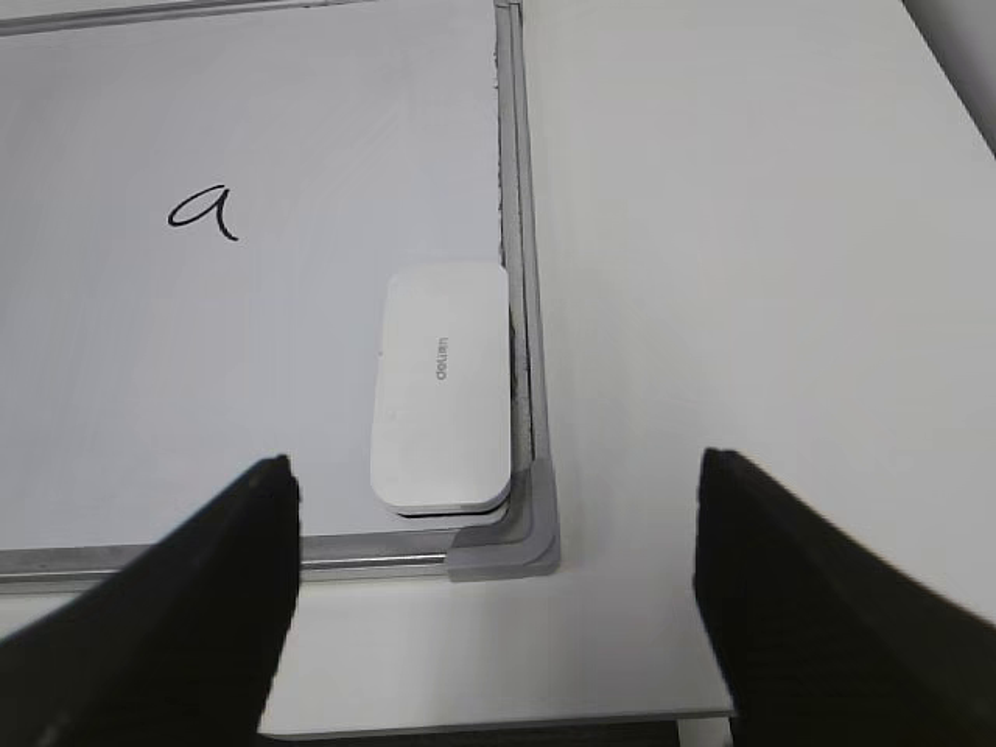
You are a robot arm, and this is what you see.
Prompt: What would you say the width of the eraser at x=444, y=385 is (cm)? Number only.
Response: 6.2

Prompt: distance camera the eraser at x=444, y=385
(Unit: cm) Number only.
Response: 35.0

